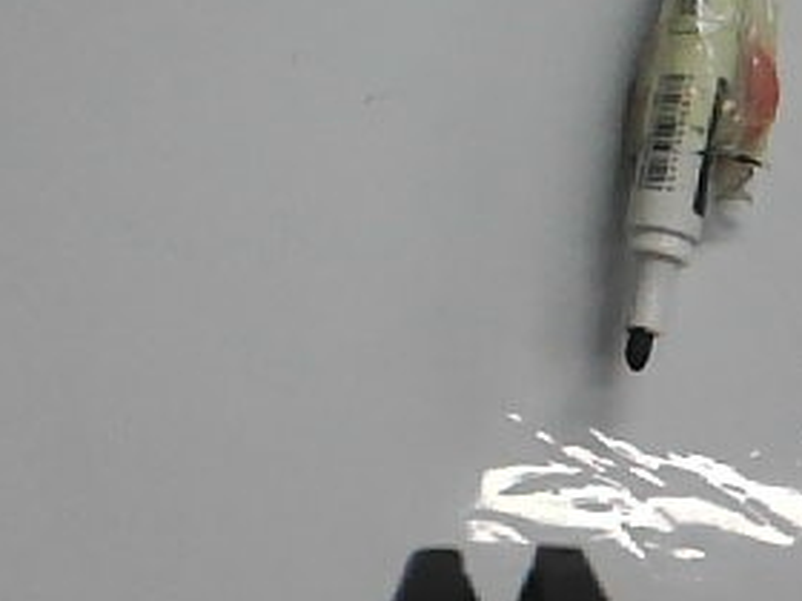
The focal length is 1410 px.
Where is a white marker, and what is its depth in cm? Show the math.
Pixel: (706, 21)
Edges: (652, 30), (780, 62)
Apparent size = √((780 - 652)² + (62 - 30)²) = 132 px
Physical size ≈ 2.8 cm
Depth = focal length × physical size / apparent size = 1410 × 2.8 / 132 = 29.9 cm
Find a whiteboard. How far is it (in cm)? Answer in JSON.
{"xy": [44, 193], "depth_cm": 28.0}
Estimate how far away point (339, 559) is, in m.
0.269
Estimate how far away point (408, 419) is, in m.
0.276
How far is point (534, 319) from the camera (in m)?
0.283
